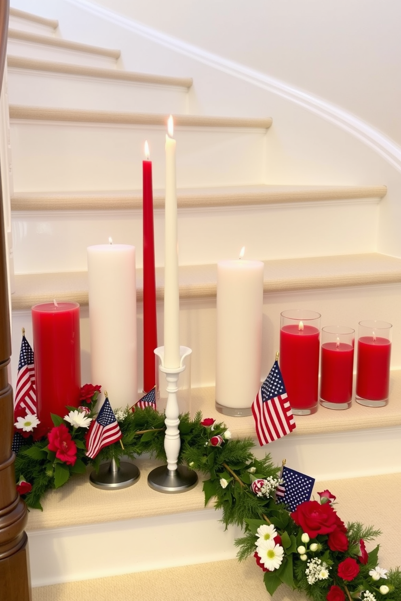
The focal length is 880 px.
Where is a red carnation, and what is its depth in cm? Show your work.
Position in the image: (315, 518)
Edges: (291, 513), (335, 523)
Apparent size = sqrt((335 - 291)^2 + (523 - 513)^2) = 45 px
Physical size ≈ 6.2 cm
Distance = focal length * physical size / apparent size = 880 * 6.2 / 45 = 121.2 cm
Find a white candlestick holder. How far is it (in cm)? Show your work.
Position in the image: (172, 435)
Edges: (171, 492), (180, 346)
Apparent size = sqrt((180 - 171)^2 + (492 - 346)^2) = 146 px
Physical size ≈ 22.0 cm
Distance = focal length * physical size / apparent size = 880 * 22.0 / 146 = 132.6 cm
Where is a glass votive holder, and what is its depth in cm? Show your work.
Position in the image: (300, 358)
Edges: (298, 309), (303, 415)
Apparent size = sqrt((303 - 298)^2 + (415 - 309)^2) = 106 px
Physical size ≈ 17.5 cm
Distance = focal length * physical size / apparent size = 880 * 17.5 / 106 = 145.3 cm
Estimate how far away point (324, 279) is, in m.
1.597
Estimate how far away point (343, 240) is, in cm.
185.5
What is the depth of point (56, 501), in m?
1.287
